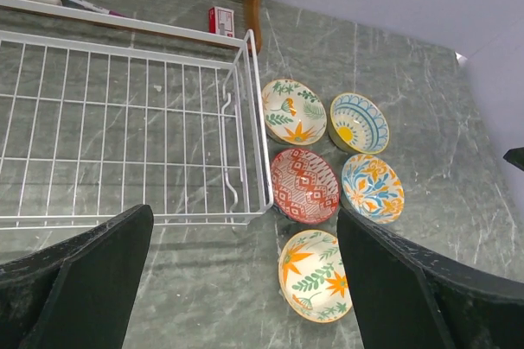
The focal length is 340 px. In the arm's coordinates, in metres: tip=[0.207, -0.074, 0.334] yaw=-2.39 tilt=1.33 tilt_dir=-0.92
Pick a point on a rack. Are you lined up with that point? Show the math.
Rack: at (88, 130)
Going straight down, the gripper lands at: (156, 290)
Gap right in the image ≈ -0.119 m
Gap up in the image ≈ 0.207 m
Image right, in the arm's axes = (cos(yaw), sin(yaw)) = (cos(-2.39), sin(-2.39)) = (-0.731, -0.683)
Image up, in the arm's axes = (-sin(yaw), cos(yaw)) = (0.683, -0.731)
Move = gap right × image right + gap up × image up = -0.119 × (-0.731, -0.683) + 0.207 × (0.683, -0.731) = (0.228, -0.070) m
Target = tip + move = (0.207, -0.074) + (0.228, -0.070) = (0.435, -0.144) m
Distance to move = √(0.228² + (-0.070)²) = 0.239 m
Lined up (within 0.02 m)? 0.239 ≥ 0.02, so no
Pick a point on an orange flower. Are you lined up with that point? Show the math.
Orange flower: at (338, 282)
Going straight down, the gripper lands at: (156, 290)
Gap right in the image ≈ 0.250 m
Gap up in the image ≈ 0.018 m
Image right, in the arm's axes = (cos(yaw), sin(yaw)) = (cos(-2.39), sin(-2.39)) = (-0.731, -0.683)
Image up, in the arm's axes = (-sin(yaw), cos(yaw)) = (0.683, -0.731)
Move = gap right × image right + gap up × image up = 0.250 × (-0.731, -0.683) + 0.018 × (0.683, -0.731) = (-0.170, -0.184) m
Target = tip + move = (0.207, -0.074) + (-0.170, -0.184) = (0.037, -0.258) m
Distance to move = √((-0.170)² + (-0.184)²) = 0.251 m
Lined up (within 0.02 m)? 0.251 ≥ 0.02, so no
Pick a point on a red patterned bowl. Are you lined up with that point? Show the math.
Red patterned bowl: at (305, 187)
Going straight down, the gripper lands at: (156, 290)
Gap right in the image ≈ 0.214 m
Gap up in the image ≈ 0.167 m
Image right, in the arm's axes = (cos(yaw), sin(yaw)) = (cos(-2.39), sin(-2.39)) = (-0.731, -0.683)
Image up, in the arm's axes = (-sin(yaw), cos(yaw)) = (0.683, -0.731)
Move = gap right × image right + gap up × image up = 0.214 × (-0.731, -0.683) + 0.167 × (0.683, -0.731) = (-0.042, -0.268) m
Target = tip + move = (0.207, -0.074) + (-0.042, -0.268) = (0.165, -0.342) m
Distance to move = √((-0.042)² + (-0.268)²) = 0.271 m
Lined up (within 0.02 m)? 0.271 ≥ 0.02, so no
